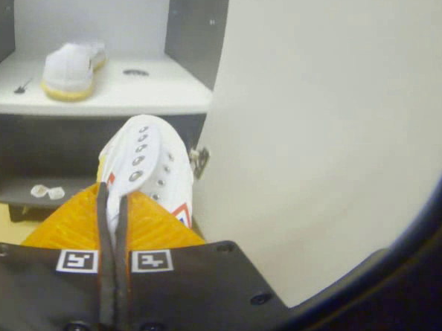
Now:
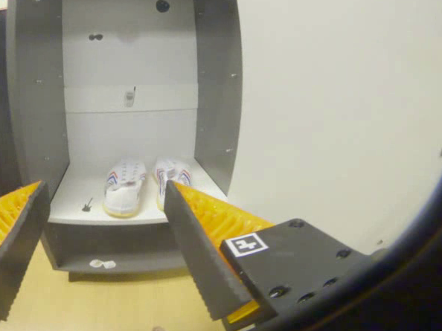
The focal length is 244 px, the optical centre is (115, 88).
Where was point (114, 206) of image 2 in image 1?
[55, 78]
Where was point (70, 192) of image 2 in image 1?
[4, 74]
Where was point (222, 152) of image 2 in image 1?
[203, 30]
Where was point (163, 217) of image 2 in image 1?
[124, 109]
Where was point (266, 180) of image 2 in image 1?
[277, 43]
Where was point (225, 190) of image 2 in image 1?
[210, 85]
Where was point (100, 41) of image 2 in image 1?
out of view
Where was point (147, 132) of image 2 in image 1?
[109, 16]
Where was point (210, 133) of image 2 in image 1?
[187, 14]
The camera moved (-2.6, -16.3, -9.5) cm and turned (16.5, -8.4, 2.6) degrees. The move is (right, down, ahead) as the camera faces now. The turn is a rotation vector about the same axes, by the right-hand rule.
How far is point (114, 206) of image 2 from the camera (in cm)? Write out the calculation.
Match in image 1: (55, 78)
Lens distortion: too large to triangulate
Depth ≈ 38.6 cm
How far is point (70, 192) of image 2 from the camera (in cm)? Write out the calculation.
Match in image 1: (4, 74)
Lens distortion: too large to triangulate
Depth ≈ 47.7 cm
